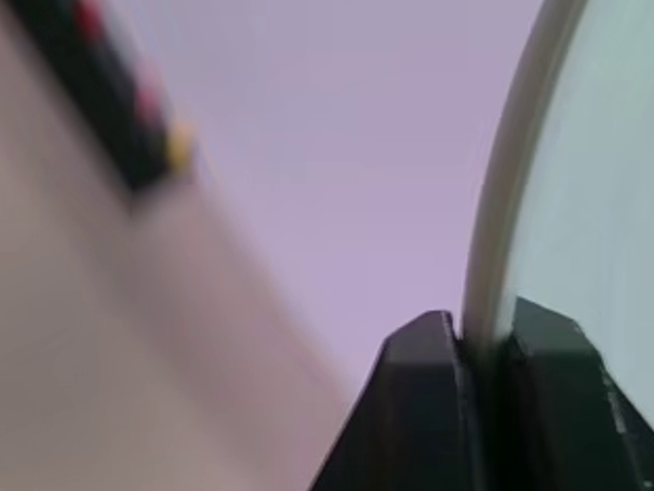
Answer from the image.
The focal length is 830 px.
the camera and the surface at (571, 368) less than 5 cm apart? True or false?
False
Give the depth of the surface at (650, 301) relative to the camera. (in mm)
117
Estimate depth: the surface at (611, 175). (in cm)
11.0
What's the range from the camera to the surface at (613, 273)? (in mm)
113
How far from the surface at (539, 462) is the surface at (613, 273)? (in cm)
5.4
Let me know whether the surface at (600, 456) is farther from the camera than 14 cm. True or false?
False
